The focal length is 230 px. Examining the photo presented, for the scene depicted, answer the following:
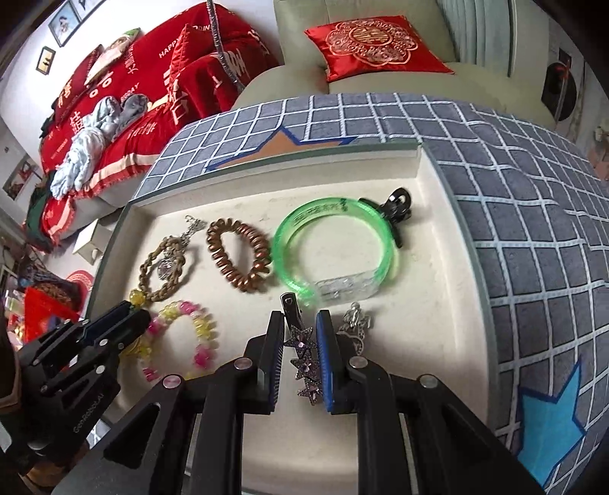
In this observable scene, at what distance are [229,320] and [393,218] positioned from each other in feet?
0.406

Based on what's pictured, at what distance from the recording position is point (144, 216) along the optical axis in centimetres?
22.0

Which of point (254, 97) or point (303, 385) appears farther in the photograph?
point (254, 97)

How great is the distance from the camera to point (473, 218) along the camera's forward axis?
14.0cm

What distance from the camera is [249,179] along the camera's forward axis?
18.3 centimetres

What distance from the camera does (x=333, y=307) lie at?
0.135 metres

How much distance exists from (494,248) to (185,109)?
86.6 centimetres

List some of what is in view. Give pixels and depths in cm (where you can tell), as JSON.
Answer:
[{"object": "silver charm", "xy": [356, 324], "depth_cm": 12.5}, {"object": "green bangle", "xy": [335, 248]}, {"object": "star hair clip", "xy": [304, 361], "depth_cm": 12.1}]

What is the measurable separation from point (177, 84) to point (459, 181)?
81.9 centimetres

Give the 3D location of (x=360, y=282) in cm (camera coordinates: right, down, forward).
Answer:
(3.5, 1.2, 12.8)

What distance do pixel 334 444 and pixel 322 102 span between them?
35.8 centimetres

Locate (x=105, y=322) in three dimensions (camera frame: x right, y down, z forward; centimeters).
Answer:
(-15.5, 5.0, 13.6)

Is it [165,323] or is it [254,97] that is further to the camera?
[254,97]

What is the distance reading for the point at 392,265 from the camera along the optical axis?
13.8 centimetres

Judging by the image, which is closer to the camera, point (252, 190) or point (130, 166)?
point (252, 190)

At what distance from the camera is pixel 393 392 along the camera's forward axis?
6.1 centimetres

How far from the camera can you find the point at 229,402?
0.191ft

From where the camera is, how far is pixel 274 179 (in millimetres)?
182
